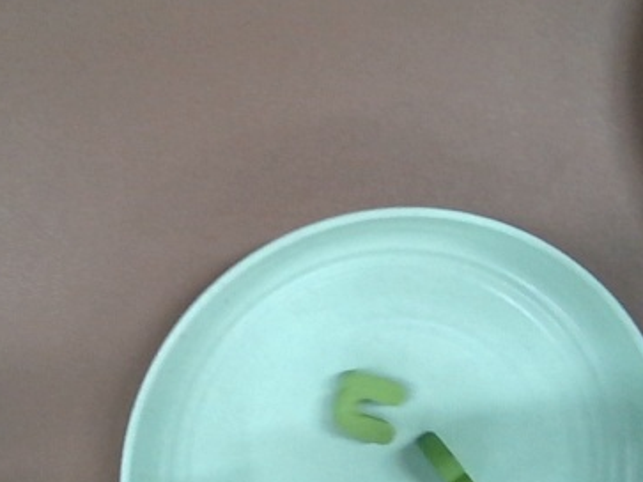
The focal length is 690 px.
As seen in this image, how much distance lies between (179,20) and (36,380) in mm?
144

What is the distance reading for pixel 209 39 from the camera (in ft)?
0.849

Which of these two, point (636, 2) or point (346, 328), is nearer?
point (346, 328)

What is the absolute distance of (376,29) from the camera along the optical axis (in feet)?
0.867

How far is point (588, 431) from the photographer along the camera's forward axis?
254mm

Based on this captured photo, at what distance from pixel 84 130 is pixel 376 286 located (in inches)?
4.79

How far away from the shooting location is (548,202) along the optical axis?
26.8 cm

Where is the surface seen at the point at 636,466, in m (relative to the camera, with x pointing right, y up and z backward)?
(0.115, -0.083, -0.248)

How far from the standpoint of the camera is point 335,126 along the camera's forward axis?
0.262 metres

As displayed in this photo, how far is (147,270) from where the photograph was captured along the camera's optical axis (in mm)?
254

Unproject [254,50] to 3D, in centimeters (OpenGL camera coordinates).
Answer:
(-2.5, 7.0, -26.0)

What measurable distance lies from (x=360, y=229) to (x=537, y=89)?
90mm

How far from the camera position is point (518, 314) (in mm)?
252

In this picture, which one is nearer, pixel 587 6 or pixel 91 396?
pixel 91 396

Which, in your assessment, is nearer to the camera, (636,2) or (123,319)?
(123,319)

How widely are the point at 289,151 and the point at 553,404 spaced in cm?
13.7

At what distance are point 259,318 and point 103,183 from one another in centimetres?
7.7

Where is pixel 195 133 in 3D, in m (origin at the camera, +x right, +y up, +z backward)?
(-0.047, 0.039, -0.257)

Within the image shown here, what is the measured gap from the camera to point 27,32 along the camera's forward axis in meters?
0.253

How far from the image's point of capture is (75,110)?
9.98 inches

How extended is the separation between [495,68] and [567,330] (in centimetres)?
10.2
